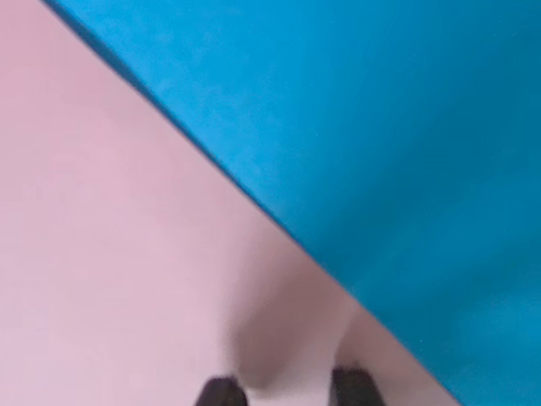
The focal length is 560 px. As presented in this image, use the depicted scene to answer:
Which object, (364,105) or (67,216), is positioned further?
(67,216)

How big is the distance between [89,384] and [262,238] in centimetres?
5.1

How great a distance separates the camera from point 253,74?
7.0 cm

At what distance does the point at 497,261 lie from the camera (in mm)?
79

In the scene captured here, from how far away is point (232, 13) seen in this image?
66 mm

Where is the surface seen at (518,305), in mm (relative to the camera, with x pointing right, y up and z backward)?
(35, -13, -82)

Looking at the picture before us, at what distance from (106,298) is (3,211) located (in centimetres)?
2.2

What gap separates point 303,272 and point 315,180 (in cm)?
1.6

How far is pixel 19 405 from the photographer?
12.1cm

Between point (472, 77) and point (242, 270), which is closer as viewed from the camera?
point (472, 77)

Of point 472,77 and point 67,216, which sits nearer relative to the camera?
point 472,77

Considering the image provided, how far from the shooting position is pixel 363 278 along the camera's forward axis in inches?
3.37

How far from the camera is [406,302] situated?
0.283ft

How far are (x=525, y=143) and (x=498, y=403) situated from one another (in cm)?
4.4

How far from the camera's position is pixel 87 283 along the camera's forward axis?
0.323 feet

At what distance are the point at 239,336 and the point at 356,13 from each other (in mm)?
56

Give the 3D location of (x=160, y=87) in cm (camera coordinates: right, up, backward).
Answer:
(-1.5, 1.5, -7.4)

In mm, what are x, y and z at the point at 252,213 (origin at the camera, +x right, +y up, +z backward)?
(-2, -1, -83)

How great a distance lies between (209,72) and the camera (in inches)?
2.80

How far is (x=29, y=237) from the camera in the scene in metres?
0.094

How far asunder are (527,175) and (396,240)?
1.9 centimetres
